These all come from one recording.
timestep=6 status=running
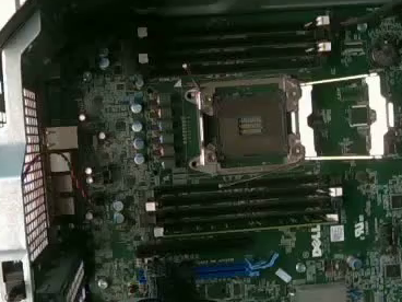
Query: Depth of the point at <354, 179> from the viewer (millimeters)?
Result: 374 mm
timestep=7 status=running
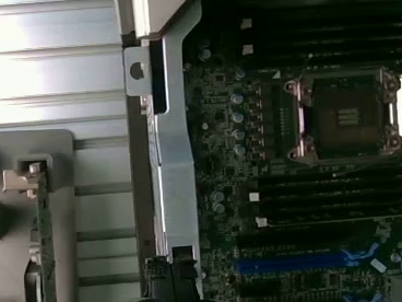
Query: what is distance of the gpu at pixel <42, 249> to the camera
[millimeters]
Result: 280 mm
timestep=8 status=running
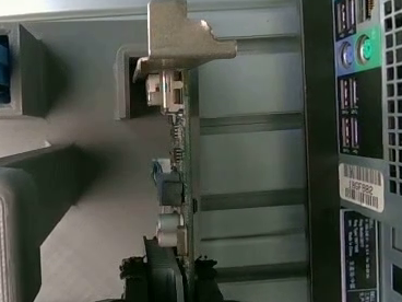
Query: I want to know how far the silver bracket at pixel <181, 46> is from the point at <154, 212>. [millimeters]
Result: 129 mm
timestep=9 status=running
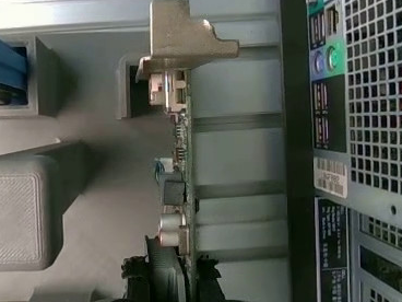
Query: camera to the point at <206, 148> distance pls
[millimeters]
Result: 256 mm
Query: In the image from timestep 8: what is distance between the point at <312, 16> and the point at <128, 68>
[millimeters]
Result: 94 mm
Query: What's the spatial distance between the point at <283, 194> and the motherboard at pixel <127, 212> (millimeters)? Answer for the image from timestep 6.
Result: 128 mm
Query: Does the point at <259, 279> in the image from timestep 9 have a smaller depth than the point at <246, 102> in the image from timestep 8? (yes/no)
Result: No
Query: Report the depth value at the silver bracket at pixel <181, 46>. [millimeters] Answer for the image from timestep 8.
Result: 105 mm
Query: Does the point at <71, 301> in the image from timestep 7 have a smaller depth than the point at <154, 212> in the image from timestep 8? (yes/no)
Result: No
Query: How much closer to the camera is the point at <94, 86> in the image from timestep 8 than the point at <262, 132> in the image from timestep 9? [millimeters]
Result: 48 mm
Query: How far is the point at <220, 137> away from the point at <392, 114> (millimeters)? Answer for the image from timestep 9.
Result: 104 mm
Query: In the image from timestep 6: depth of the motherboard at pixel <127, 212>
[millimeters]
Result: 347 mm
